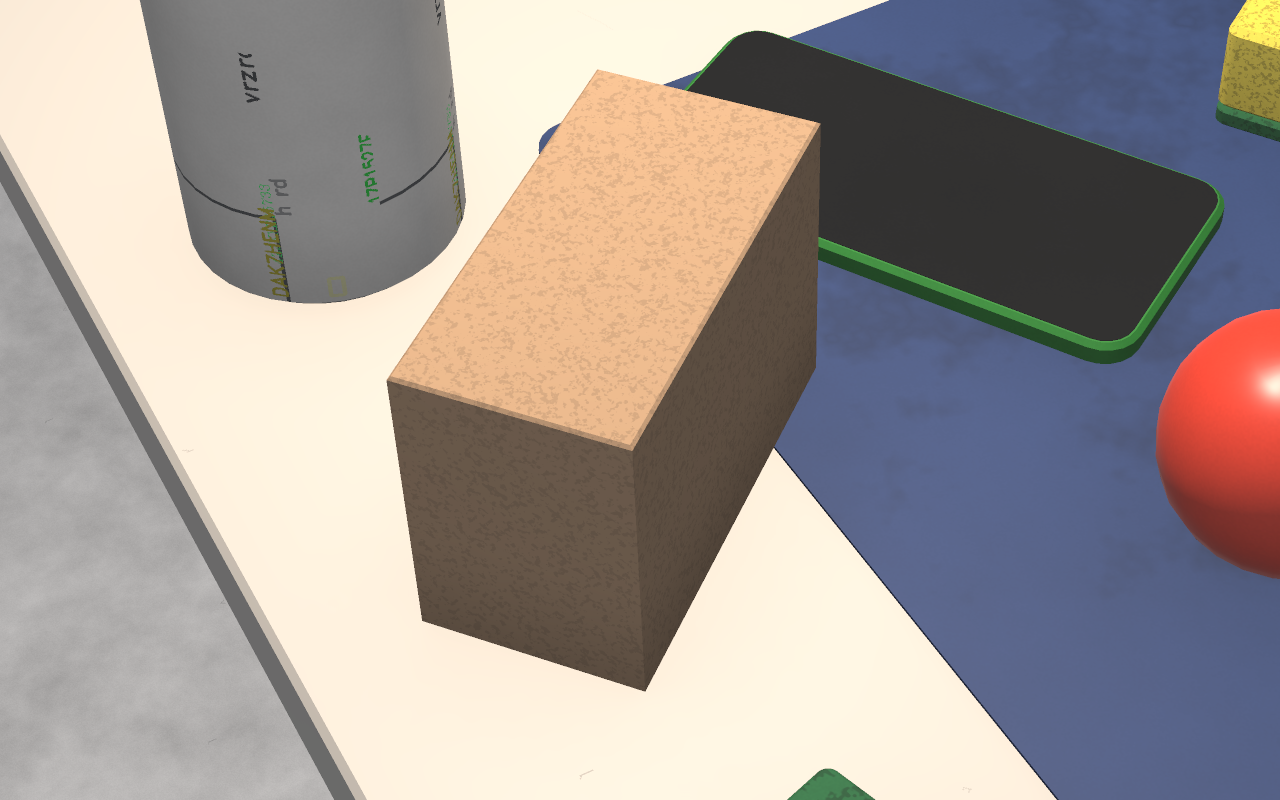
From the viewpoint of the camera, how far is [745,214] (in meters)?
0.614

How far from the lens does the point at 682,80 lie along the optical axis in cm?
78.4

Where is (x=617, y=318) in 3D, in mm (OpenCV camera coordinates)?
(-5, -18, 591)

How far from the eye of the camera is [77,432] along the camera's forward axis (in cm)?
185.7

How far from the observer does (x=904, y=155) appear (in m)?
0.744

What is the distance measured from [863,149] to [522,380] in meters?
0.202

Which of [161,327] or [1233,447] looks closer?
[1233,447]

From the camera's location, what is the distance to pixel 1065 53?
786 millimetres

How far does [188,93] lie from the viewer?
0.674 m

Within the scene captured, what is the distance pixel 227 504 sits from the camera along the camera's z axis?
2.207 feet

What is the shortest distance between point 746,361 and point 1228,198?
183 mm

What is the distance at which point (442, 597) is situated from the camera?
2.070 ft

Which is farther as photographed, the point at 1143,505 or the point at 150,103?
the point at 150,103

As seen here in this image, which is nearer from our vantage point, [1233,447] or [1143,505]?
[1233,447]

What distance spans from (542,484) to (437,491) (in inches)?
1.20

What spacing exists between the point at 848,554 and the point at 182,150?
207 mm

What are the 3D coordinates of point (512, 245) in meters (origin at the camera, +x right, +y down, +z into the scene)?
(-0.030, -0.036, 0.609)
